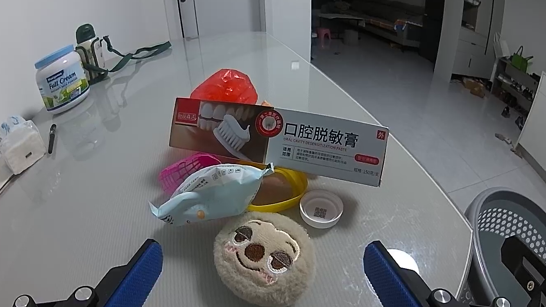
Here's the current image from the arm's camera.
* **object width the white cap seen at <321, 210>:** 4.1cm
* **farther object (the grey table seen at <59, 225> | the pen seen at <51, 138>):** The pen
* **deeper of the milk powder can seen at <63, 84> and the white cap seen at <321, 210>:** The milk powder can
* **the red plastic bag seen at <225, 86> depth:** 27.2cm
* **farther target (the toothpaste box seen at <279, 143>, the light blue wet-wipe packet seen at <210, 199>):** The toothpaste box
